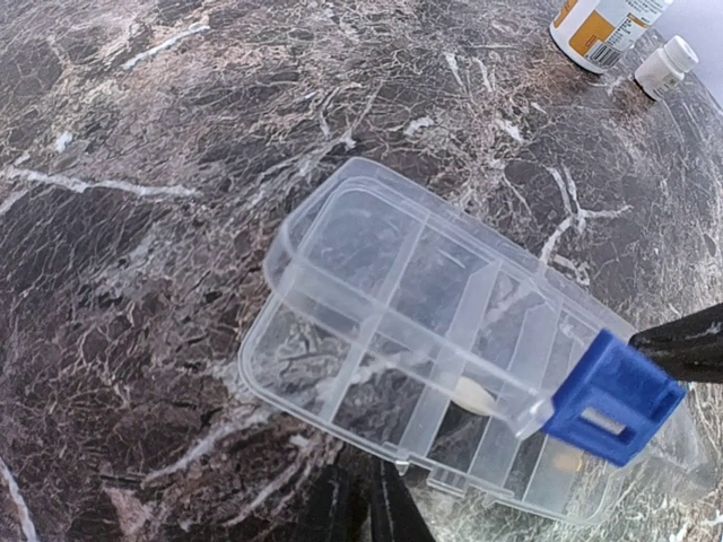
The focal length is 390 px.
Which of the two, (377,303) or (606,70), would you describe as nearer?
(377,303)

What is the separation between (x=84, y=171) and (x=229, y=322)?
0.248 ft

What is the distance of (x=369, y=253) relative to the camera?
11.9cm

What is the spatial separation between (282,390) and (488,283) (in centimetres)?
7.5

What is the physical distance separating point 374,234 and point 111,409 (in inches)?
3.74

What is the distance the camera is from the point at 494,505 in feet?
0.337

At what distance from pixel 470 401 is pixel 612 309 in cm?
8.3

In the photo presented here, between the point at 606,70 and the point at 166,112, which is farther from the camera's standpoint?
the point at 606,70

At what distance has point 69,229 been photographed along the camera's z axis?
0.332ft

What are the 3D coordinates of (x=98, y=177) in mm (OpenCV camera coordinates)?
(-85, -32, 109)

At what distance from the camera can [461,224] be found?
0.427ft

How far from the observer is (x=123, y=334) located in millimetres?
97

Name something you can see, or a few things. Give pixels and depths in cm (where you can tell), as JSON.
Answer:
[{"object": "small white-capped bottle", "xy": [665, 67]}, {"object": "white oblong pill", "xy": [475, 395], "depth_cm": 10.8}, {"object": "larger labelled bottle", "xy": [599, 27], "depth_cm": 16.4}]

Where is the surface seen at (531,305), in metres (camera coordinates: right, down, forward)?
(0.063, 0.012, 0.127)

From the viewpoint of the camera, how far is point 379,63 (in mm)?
150

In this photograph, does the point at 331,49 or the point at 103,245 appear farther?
the point at 331,49

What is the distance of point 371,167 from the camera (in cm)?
12.9

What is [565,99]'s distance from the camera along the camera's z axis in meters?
0.176
